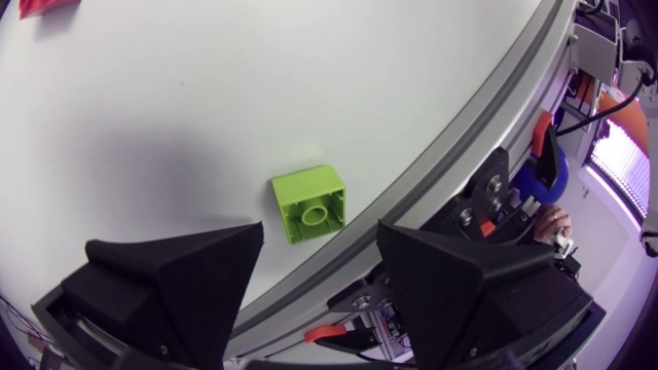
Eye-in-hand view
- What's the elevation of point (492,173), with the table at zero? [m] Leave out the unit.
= 0.045
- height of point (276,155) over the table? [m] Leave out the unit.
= 0.000
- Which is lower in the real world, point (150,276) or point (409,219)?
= point (409,219)
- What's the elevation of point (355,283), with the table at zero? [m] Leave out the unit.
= 0.038
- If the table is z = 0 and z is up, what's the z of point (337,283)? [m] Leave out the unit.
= 0.032
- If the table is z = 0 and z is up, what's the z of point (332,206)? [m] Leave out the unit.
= 0.016
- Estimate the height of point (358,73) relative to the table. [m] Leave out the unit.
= 0.000
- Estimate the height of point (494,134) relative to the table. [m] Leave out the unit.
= 0.033
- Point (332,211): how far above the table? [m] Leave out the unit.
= 0.017
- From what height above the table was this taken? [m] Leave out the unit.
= 0.096
